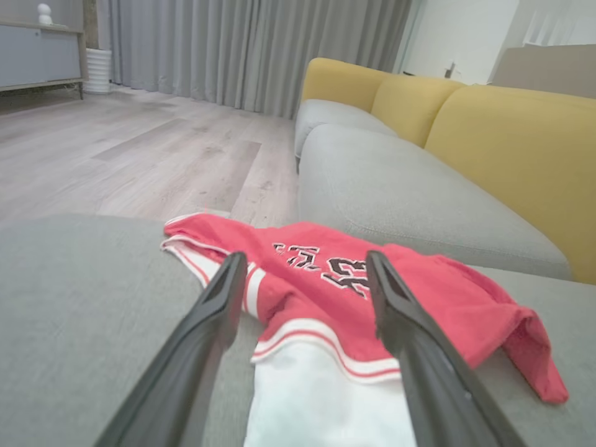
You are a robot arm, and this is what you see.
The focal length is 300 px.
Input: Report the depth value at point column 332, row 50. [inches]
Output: 128.1 inches
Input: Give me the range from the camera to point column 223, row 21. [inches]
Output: 123.2 inches
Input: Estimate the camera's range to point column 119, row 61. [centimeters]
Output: 324.7 centimeters
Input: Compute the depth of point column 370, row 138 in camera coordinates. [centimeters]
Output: 125.0 centimeters
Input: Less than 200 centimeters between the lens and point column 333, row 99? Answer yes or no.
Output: No
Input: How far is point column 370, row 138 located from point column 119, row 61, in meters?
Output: 3.266 meters
